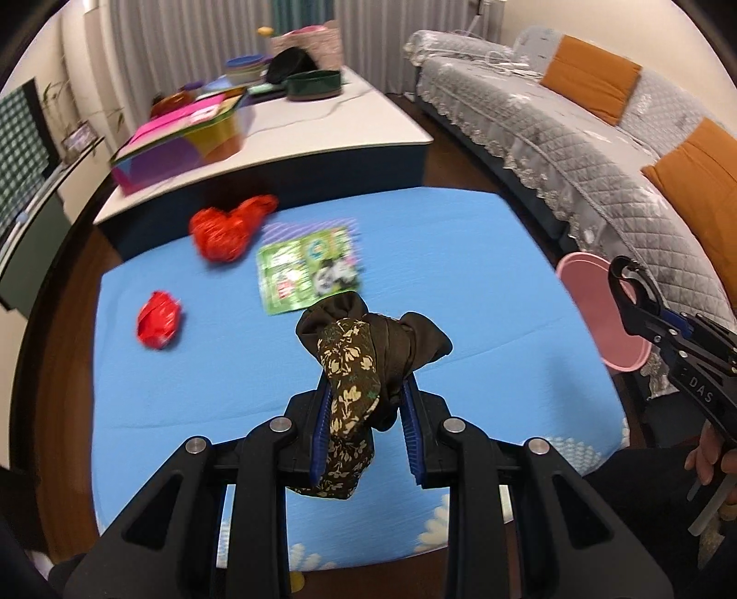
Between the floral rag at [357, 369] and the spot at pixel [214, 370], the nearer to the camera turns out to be the floral rag at [357, 369].
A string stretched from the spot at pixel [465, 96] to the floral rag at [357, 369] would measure 133.5 cm.
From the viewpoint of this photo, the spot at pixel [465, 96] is 95.8 cm away.
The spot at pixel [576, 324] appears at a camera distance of 30.8 cm.
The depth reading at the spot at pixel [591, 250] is 58.5 cm.
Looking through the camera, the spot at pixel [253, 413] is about 25.3 cm away.
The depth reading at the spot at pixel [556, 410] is 24.7 cm.
